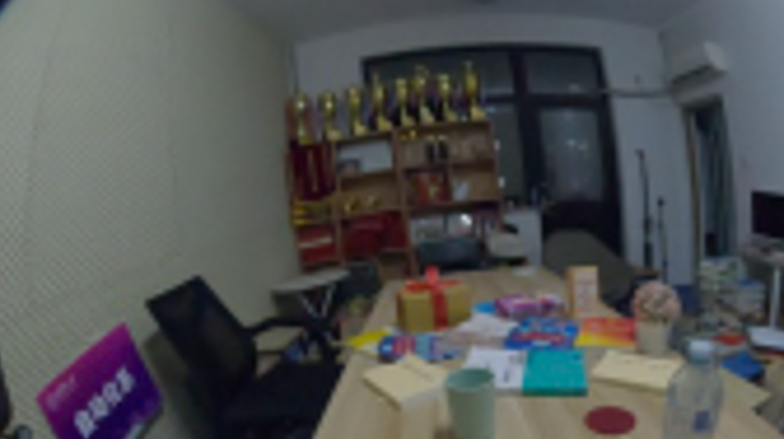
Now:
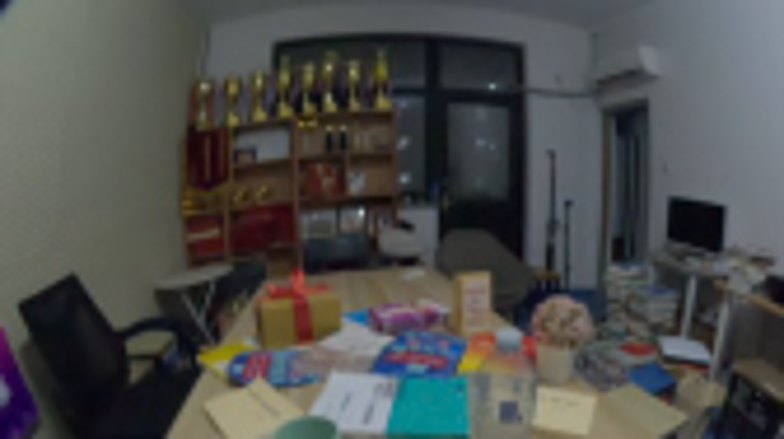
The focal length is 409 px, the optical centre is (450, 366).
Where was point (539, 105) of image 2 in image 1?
[622, 106]
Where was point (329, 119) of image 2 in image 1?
[427, 130]
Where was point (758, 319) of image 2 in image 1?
out of view
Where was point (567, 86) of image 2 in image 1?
[646, 86]
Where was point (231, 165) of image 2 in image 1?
[336, 177]
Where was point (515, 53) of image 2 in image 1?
[593, 57]
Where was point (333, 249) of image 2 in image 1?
[445, 253]
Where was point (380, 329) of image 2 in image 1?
[505, 316]
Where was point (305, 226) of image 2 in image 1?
[415, 232]
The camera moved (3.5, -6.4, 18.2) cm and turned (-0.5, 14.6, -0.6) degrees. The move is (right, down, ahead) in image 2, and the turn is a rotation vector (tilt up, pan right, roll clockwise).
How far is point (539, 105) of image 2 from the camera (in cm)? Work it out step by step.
Match in image 1: (622, 106)
Lens distortion: too large to triangulate
Estimated depth ~ 336.9 cm
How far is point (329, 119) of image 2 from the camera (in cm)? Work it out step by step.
Match in image 1: (427, 130)
Lens distortion: too large to triangulate
Estimated depth ~ 282.9 cm
